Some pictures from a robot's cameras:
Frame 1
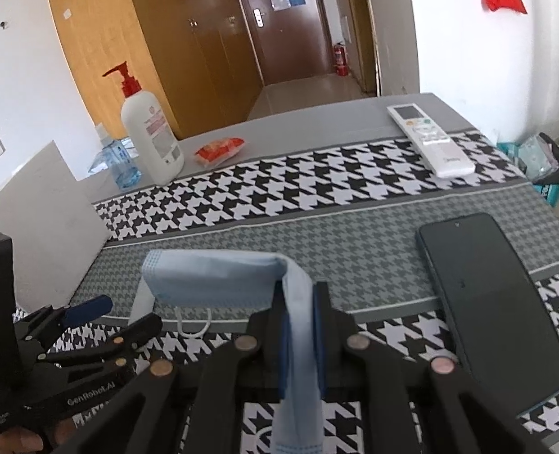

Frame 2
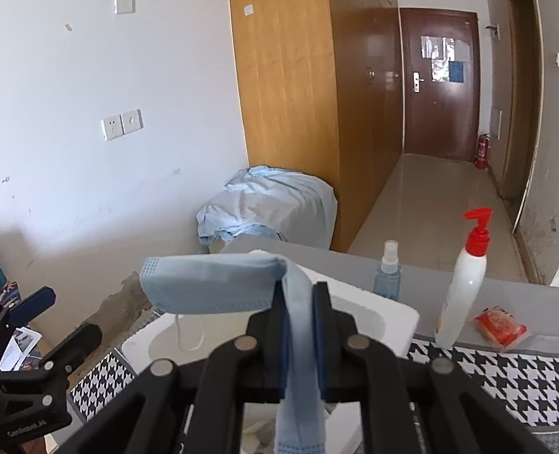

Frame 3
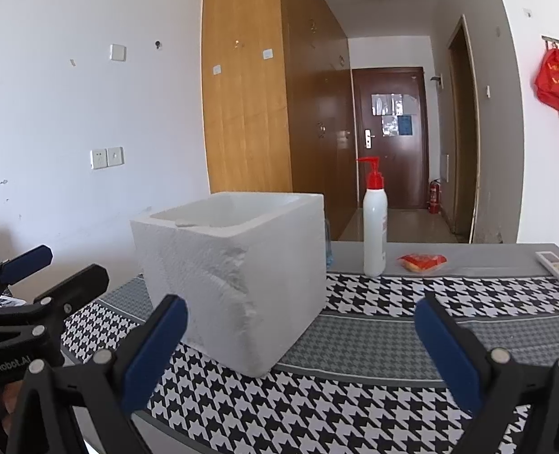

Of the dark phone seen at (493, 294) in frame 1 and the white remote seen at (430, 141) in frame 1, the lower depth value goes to the dark phone.
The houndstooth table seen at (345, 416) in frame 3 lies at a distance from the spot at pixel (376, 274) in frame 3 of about 281 mm.
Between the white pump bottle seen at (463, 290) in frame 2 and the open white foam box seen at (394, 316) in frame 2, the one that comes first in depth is the open white foam box.
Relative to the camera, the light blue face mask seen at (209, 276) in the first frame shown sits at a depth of 123 mm.
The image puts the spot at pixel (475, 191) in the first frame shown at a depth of 226 mm.
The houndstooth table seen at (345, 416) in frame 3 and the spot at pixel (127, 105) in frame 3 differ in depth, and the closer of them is the houndstooth table seen at (345, 416) in frame 3.
